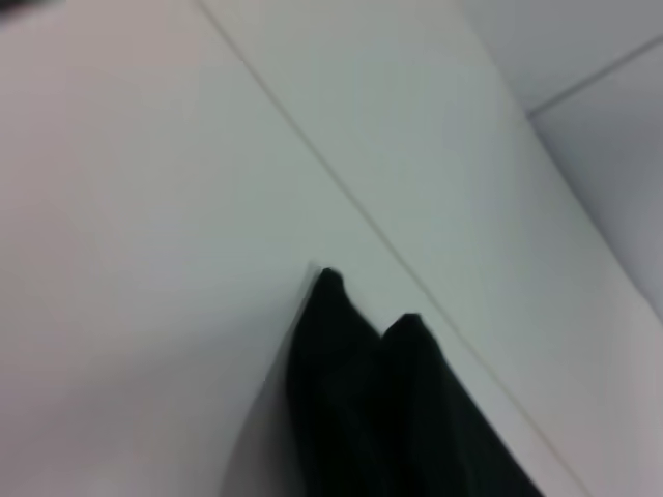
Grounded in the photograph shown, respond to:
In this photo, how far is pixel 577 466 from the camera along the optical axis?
48.6cm

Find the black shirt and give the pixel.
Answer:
(383, 415)

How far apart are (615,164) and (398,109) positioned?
0.513m

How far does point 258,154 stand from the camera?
32.4cm

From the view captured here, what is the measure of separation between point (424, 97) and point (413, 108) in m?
0.040

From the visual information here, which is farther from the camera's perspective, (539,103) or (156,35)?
(539,103)

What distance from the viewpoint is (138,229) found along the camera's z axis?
238 mm

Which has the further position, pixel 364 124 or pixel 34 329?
pixel 364 124

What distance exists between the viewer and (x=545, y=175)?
0.823m

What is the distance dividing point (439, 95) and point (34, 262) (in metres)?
0.483

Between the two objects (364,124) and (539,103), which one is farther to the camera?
(539,103)

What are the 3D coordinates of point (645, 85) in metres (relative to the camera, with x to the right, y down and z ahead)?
(0.412, -0.215, 0.816)

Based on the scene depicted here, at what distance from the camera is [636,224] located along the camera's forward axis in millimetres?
934

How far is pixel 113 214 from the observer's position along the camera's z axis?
9.12 inches

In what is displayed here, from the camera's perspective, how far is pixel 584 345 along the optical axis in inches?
25.08

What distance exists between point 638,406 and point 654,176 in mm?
352

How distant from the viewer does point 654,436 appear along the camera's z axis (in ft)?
2.287

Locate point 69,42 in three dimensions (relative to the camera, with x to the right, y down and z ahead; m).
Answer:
(-0.101, -0.083, 0.252)
